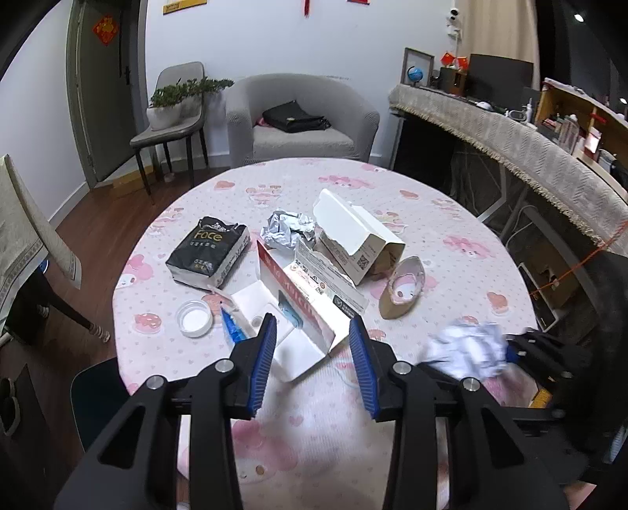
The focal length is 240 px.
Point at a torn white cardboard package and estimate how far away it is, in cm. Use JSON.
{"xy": [358, 241], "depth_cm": 17.6}
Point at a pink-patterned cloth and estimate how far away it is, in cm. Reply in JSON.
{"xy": [313, 448], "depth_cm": 11.4}
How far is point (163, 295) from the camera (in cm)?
18.6
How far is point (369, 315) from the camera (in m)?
0.19
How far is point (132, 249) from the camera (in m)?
0.94
